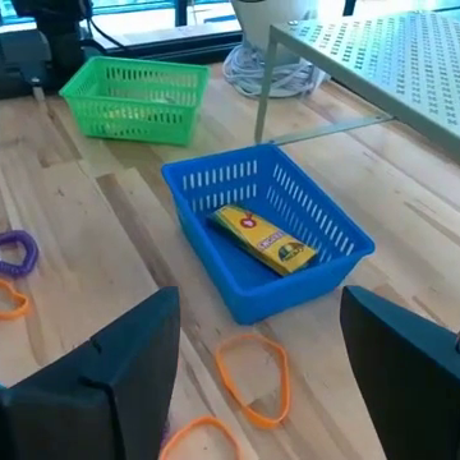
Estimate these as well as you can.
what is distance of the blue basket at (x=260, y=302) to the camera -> 28.0 cm
